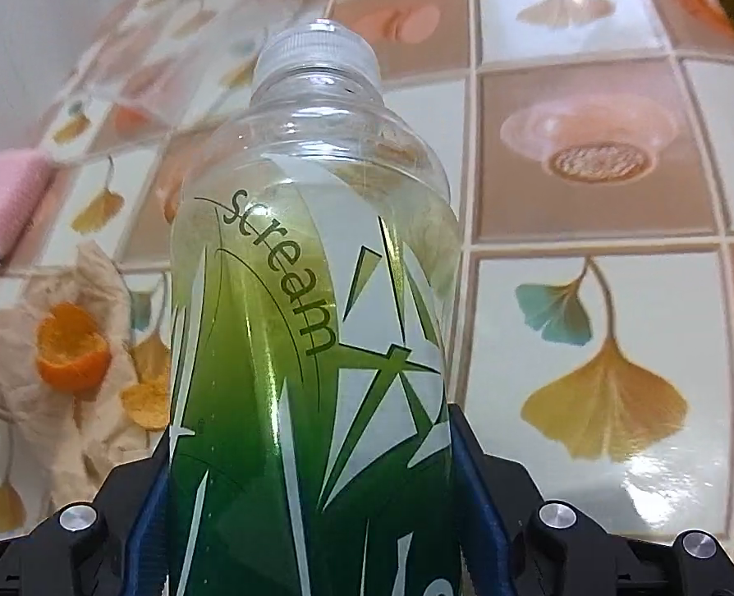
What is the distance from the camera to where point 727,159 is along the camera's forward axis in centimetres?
15.2

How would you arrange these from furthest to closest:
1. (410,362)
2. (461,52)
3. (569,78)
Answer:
(461,52) > (569,78) > (410,362)

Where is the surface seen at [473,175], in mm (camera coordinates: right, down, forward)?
(42, -48, 193)

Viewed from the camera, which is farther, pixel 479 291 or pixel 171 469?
pixel 479 291

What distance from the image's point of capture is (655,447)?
127 mm

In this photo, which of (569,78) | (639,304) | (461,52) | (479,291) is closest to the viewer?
(639,304)

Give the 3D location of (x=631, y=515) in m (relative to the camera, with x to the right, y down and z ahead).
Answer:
(0.077, 0.062, 0.121)

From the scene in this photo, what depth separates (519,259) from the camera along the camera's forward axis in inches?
6.73

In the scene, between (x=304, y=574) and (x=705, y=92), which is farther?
(x=705, y=92)

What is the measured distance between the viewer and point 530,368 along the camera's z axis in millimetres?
153

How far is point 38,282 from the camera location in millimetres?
284

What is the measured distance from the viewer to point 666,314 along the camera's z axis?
0.14m

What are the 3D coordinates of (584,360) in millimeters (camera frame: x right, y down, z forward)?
(68, 19, 147)

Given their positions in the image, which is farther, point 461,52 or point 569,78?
point 461,52

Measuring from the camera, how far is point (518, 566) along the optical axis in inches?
2.59

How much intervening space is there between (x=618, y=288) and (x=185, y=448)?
138 millimetres

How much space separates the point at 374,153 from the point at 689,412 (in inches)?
4.62

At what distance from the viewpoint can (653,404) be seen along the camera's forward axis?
13.3 cm

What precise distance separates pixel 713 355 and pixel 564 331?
0.168ft

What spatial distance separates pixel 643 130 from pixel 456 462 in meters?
0.16

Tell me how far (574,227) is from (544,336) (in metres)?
0.04

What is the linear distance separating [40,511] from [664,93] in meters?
0.35

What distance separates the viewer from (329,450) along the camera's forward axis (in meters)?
0.08
